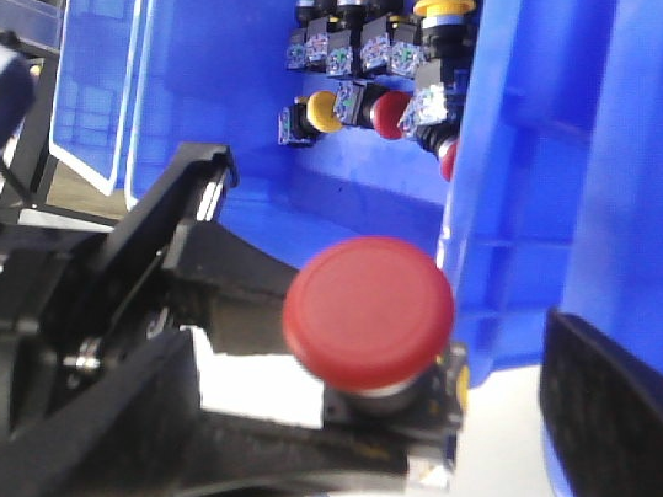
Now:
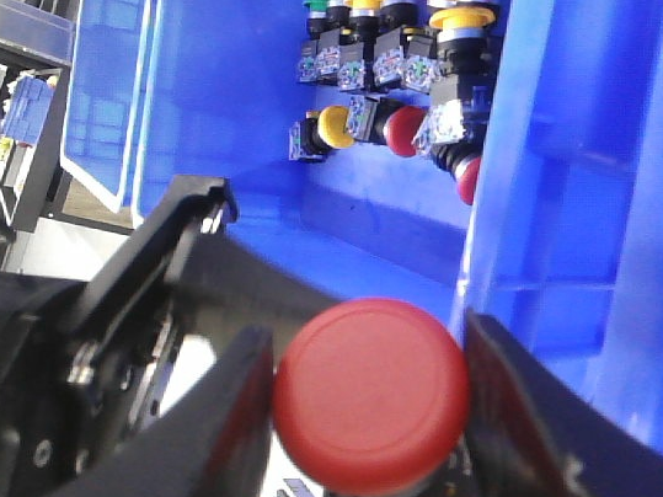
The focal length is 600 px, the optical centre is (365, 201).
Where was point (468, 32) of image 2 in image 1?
[450, 19]
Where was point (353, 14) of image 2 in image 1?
[340, 2]
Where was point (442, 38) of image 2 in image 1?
[425, 25]
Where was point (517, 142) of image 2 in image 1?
[492, 112]
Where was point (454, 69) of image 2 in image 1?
[437, 54]
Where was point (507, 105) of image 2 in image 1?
[483, 80]
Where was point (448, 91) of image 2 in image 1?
[431, 75]
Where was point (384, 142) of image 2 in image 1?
[371, 125]
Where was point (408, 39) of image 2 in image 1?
[394, 27]
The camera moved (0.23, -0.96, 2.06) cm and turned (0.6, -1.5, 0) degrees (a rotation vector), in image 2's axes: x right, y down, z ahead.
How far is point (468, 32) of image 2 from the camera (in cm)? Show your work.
Match in image 1: (450, 19)
Lens distortion: small
With the camera's turn undone = (450, 19) rotated by (-0.6, 1.5, 0) degrees = (466, 25)
Disparity in y = 25 - 32 = -7 px, too small to triangulate
Depth by eye ≈ 35.0 cm
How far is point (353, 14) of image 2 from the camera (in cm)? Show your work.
Match in image 1: (340, 2)
Lens distortion: small
With the camera's turn undone = (340, 2) rotated by (-0.6, 1.5, 0) degrees = (356, 9)
Disparity in y = 9 - 14 = -5 px, too small to triangulate
Depth by eye ≈ 46.7 cm
